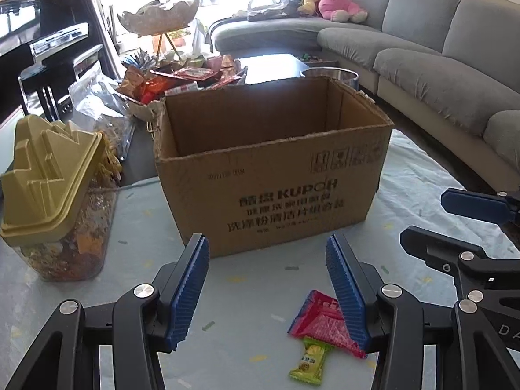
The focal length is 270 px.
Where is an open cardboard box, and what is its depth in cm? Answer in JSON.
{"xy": [271, 175], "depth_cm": 24.7}
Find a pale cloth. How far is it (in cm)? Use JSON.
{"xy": [425, 188], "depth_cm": 38.6}
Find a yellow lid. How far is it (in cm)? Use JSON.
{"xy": [46, 180], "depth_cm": 23.1}
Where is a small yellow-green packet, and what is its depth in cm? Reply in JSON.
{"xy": [308, 362], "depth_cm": 19.5}
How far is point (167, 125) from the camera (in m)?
0.304
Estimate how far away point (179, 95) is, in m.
0.320
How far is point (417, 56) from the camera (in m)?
1.022
